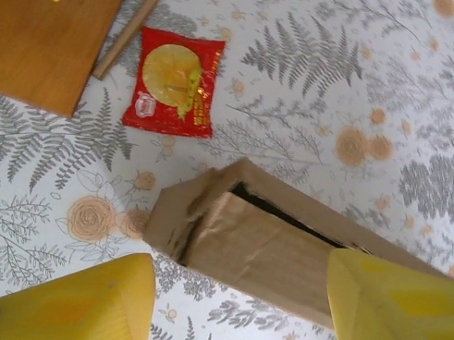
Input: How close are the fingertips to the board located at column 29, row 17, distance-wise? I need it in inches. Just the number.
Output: 12.3
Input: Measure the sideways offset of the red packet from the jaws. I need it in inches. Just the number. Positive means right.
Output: -2.5
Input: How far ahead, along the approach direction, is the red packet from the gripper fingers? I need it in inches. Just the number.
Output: 10.4
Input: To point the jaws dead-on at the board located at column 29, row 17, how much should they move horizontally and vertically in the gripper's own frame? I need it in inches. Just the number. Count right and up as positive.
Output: -7.1, 1.2
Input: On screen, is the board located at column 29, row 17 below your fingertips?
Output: no
